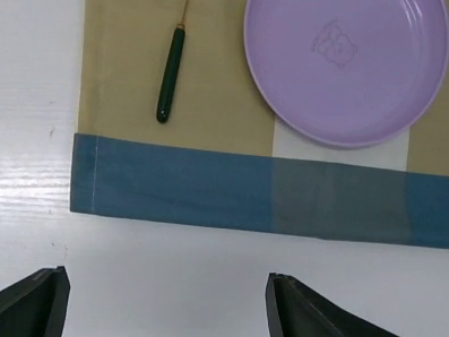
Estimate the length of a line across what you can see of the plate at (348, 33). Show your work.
Actual size ≈ 19.2 cm
Opposite edges: (247, 52), (448, 52)
Apparent size = 448 − 247 = 201 px
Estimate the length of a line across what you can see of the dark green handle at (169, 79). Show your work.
Actual size ≈ 8.7 cm
Opposite edges: (161, 122), (180, 26)
Apparent size = √((180 − 161)² + (122 − 26)²) = 98 px
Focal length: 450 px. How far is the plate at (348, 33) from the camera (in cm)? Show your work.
Depth = focal length × actual size ÷ apparent size = 450 × 19.2 ÷ 201 = 43.0 cm
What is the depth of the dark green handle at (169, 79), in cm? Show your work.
Depth = focal length × actual size ÷ apparent size = 450 × 8.7 ÷ 98 = 39.9 cm
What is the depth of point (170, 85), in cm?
39.1
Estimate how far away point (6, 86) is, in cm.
38.0
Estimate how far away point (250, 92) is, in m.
0.41
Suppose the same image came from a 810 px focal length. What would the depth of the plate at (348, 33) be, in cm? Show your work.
Depth = focal length × actual size ÷ apparent size = 810 × 19.2 ÷ 201 = 77.4 cm
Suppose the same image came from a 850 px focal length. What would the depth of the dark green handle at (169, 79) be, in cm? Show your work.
Depth = focal length × actual size ÷ apparent size = 850 × 8.7 ÷ 98 = 75.5 cm
